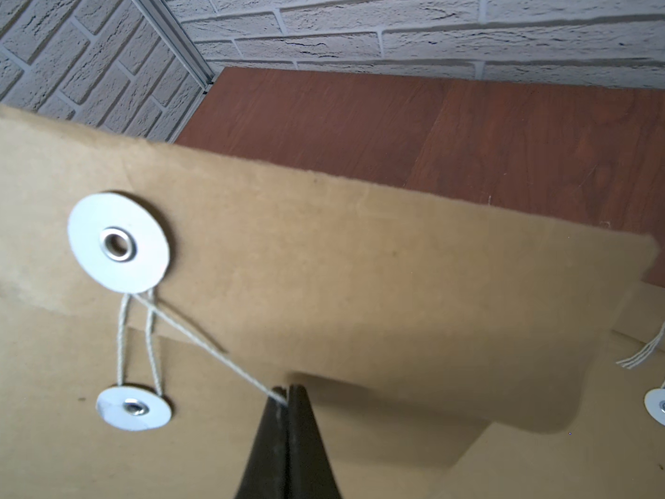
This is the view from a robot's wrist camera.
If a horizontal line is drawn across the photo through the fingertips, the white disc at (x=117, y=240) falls above it.
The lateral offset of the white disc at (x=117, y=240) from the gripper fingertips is 4 centimetres left.
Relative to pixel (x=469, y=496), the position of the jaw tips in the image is higher.
